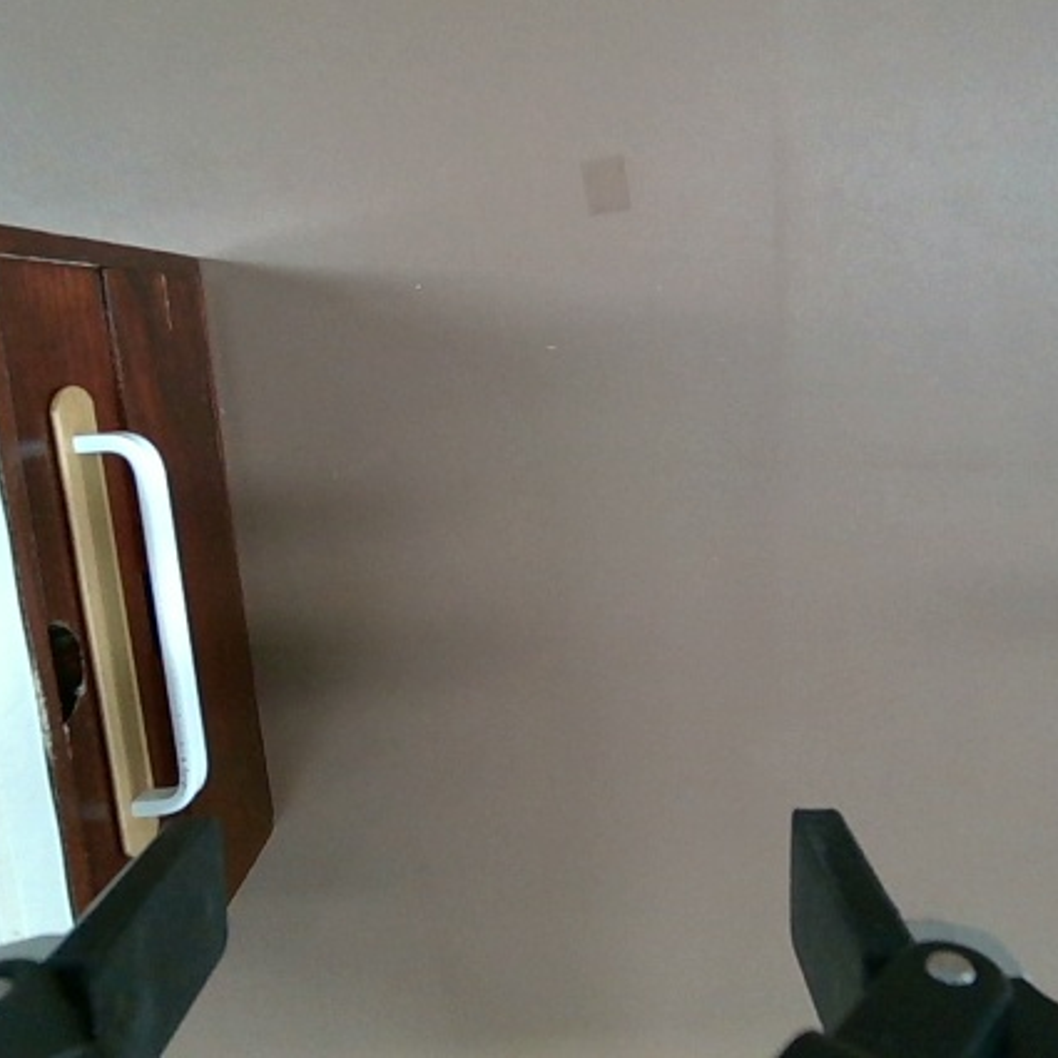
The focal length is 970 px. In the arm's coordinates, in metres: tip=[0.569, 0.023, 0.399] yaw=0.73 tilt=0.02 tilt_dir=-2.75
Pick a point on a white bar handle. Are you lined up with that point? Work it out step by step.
White bar handle: pixel (130, 446)
Going straight down, the gripper lands at: (561, 457)
Error right in the picture ≈ -0.174 m
Error up in the picture ≈ 0.027 m
Picture right, in the arm's axes = (cos(yaw), sin(yaw)) = (cos(0.73), sin(0.73)) = (0.745, 0.667)
Picture up, in the arm's axes = (-sin(yaw), cos(yaw)) = (-0.667, 0.745)
Move = error right * picture right + error up * picture up = -0.174 * (0.745, 0.667) + 0.027 * (-0.667, 0.745) = (-0.148, -0.096) m
Goal = tip + move = (0.569, 0.023) + (-0.148, -0.096) = (0.421, -0.073) m
Length of the move = sqrt((-0.148)^2 + (-0.096)^2) = 0.176 m
Lined up (within 0.02 m)? 0.176 >= 0.02, so no
